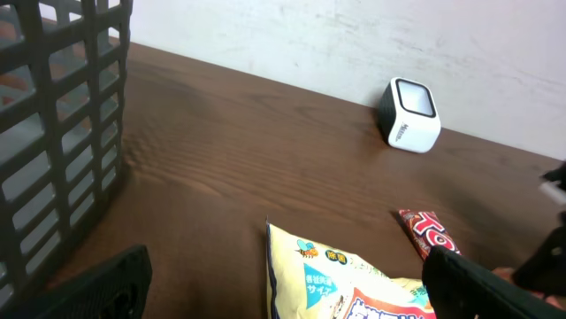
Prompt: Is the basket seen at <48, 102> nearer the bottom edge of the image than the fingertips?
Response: Nope

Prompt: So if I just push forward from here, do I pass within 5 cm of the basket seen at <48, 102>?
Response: Nope

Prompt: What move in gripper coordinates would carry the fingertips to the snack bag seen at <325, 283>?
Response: 2.9 cm right, 9.3 cm down, 7.0 cm forward

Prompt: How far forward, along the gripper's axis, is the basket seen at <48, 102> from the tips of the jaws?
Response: 5.8 cm

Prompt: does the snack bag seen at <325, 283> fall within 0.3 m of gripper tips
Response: Yep

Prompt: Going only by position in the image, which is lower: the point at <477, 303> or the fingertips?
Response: The point at <477, 303>

